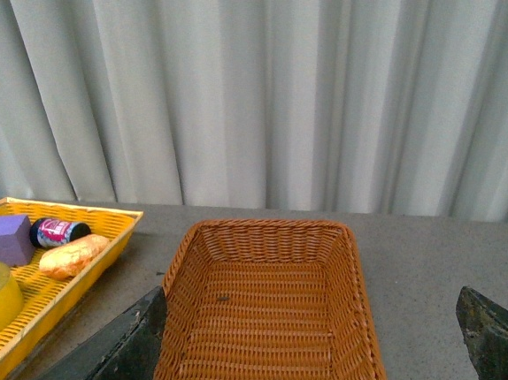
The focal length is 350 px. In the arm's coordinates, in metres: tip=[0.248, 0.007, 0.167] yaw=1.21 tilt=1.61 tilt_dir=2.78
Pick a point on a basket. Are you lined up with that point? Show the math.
Basket: at (270, 340)
Going straight down, the gripper lands: below the image
Gap right in the image: about -0.022 m
Gap up in the image: about 0.217 m
Image right, in the arm's axes = (cos(yaw), sin(yaw)) = (cos(1.21), sin(1.21)) = (0.353, 0.936)
Image up, in the arm's axes = (-sin(yaw), cos(yaw)) = (-0.936, 0.353)
Move = gap right * image right + gap up * image up = -0.022 * (0.353, 0.936) + 0.217 * (-0.936, 0.353) = (-0.211, 0.056) m
Target = tip + move = (0.248, 0.007) + (-0.211, 0.056) = (0.037, 0.063) m
Distance to move = sqrt((-0.211)^2 + 0.056^2) = 0.218 m
Lined up (within 0.02 m)? 0.218 >= 0.02, so no
